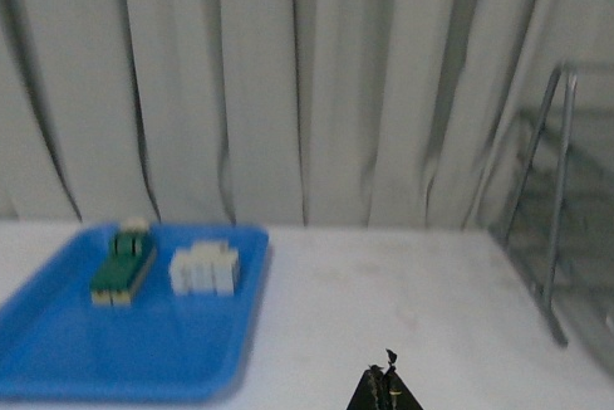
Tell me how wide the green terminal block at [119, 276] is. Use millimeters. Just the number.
48
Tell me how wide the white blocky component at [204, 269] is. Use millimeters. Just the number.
80
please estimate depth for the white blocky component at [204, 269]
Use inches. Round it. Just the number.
23
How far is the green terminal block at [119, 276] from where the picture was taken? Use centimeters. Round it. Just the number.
58
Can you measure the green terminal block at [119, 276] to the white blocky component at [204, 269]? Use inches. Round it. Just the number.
4
